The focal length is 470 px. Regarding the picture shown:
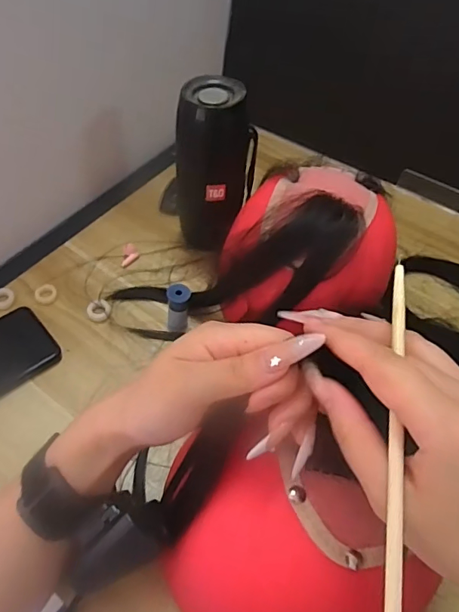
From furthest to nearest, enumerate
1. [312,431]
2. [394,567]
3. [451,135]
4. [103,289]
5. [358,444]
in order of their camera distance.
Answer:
[451,135] → [103,289] → [312,431] → [358,444] → [394,567]

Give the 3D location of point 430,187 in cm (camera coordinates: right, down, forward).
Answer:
(25.3, -15.4, 63.7)

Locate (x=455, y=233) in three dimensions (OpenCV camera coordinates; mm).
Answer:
(270, -90, 609)

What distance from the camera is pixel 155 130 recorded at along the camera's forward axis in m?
0.600

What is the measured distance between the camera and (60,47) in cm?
45.8

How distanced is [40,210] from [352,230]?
0.339 meters

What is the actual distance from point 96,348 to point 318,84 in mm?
448

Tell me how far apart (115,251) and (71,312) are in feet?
0.320

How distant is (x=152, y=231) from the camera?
1.835 feet

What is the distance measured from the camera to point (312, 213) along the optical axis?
412 millimetres

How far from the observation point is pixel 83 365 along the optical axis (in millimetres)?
438

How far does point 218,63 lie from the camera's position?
2.084ft

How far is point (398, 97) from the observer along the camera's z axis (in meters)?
0.617

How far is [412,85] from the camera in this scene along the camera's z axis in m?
0.607

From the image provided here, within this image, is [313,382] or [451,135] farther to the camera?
[451,135]

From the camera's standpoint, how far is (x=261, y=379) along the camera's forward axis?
234 mm

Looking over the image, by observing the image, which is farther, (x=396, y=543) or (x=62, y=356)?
(x=62, y=356)

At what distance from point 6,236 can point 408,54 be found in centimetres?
52.4

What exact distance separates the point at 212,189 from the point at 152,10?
0.238 meters

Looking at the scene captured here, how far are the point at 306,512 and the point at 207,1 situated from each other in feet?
1.873

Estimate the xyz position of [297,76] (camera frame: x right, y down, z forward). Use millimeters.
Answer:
(85, -301, 625)

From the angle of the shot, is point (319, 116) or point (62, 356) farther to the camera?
point (319, 116)

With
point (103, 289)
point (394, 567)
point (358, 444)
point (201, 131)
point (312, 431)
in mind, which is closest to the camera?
point (394, 567)
